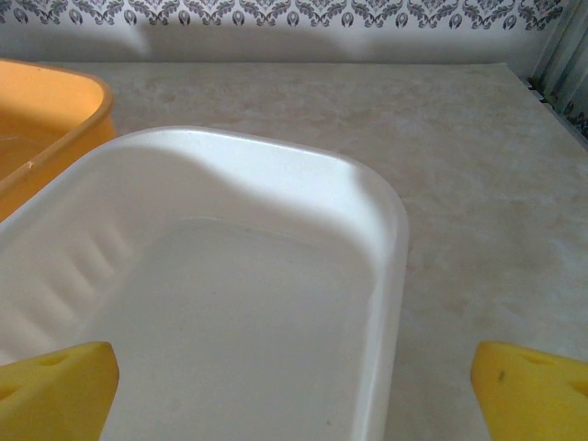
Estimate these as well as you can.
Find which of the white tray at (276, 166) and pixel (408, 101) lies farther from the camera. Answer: Pixel (408, 101).
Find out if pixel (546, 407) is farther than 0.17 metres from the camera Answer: No.
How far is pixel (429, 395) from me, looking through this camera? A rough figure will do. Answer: 17 centimetres.
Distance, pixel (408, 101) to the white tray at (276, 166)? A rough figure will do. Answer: 22 centimetres.
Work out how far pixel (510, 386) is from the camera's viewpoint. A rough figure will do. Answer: 8 centimetres.
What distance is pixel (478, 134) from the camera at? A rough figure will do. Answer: 32 centimetres.
